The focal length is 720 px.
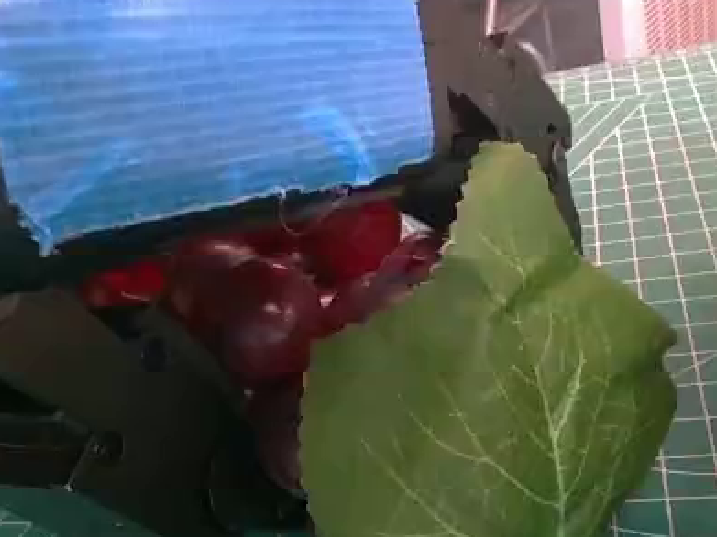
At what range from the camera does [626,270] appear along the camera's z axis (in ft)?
0.61

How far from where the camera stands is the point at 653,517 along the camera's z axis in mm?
122

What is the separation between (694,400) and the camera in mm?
142

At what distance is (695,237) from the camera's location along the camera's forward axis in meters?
0.19

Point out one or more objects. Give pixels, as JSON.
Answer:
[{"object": "big green leaf", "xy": [481, 426]}]

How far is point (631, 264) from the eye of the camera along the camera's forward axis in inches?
7.44
